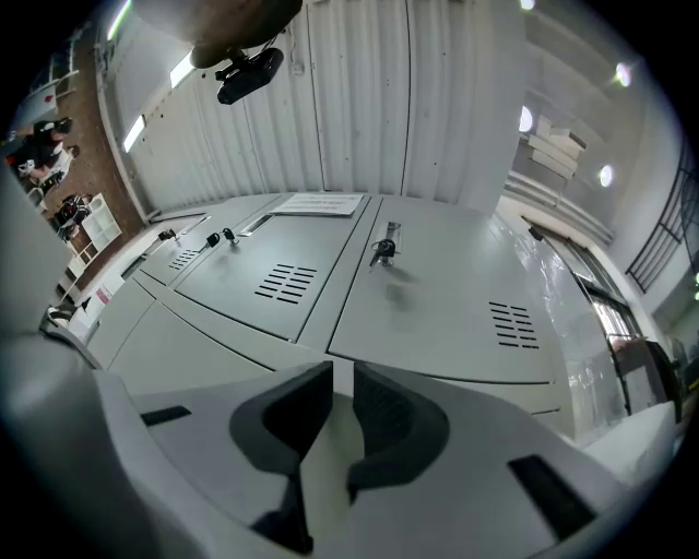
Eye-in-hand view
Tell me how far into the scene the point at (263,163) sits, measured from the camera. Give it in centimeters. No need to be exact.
I'd estimate 138 centimeters.
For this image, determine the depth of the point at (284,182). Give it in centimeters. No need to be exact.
The camera is 151 centimeters from the point at (284,182).
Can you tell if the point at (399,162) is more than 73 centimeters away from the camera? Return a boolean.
true
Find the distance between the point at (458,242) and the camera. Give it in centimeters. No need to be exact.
It's 25 centimeters away.
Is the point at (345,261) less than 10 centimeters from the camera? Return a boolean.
false
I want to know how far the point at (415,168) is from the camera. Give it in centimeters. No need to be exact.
113 centimeters from the camera.
